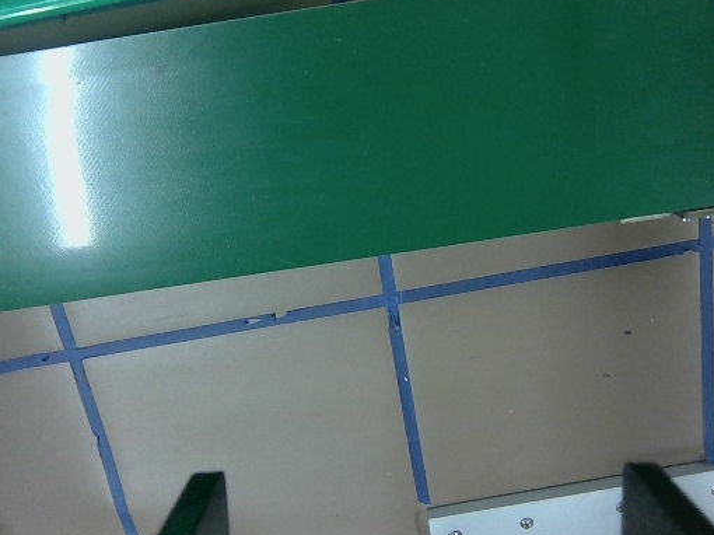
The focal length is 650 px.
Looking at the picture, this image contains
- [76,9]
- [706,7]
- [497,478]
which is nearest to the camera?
[706,7]

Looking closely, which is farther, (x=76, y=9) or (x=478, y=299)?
(x=478, y=299)

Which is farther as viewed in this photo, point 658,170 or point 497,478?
point 497,478

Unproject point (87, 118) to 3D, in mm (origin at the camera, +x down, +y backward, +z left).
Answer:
(-86, -376, 155)

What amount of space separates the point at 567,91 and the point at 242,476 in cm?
38.4

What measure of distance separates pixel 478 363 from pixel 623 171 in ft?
0.627

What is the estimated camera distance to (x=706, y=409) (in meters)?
0.521

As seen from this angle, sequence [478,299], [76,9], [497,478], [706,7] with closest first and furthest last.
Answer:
[706,7] < [76,9] < [478,299] < [497,478]

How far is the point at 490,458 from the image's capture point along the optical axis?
53.4 cm

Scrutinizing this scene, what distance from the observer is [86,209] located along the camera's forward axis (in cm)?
39.1

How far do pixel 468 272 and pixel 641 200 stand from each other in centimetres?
13.6

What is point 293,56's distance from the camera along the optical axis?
0.365 m

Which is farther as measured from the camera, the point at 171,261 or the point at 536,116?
the point at 171,261

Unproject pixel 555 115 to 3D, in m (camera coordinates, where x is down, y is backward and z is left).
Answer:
(-0.088, -0.373, -0.115)

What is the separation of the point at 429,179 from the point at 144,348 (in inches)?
10.19

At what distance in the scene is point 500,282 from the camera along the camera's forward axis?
483 millimetres

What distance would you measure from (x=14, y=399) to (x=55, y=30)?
0.280 metres

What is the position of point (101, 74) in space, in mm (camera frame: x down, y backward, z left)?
(-109, -369, 145)

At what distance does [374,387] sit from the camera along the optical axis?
0.511m

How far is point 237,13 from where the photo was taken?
42.1 centimetres

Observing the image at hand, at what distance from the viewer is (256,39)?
362 millimetres

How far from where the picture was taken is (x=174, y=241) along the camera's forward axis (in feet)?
1.299

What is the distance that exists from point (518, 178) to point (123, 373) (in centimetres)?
32.8
